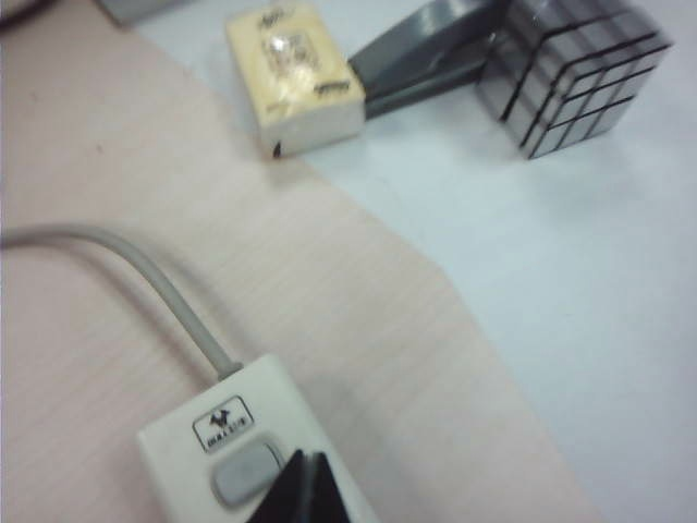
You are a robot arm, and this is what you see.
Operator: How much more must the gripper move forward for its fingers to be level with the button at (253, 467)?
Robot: Roughly 0.042 m ahead of the tips.
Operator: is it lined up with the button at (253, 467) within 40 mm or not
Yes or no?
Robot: no
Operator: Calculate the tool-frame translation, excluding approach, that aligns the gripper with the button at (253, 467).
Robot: Move 0.024 m to the left and 0.055 m down.
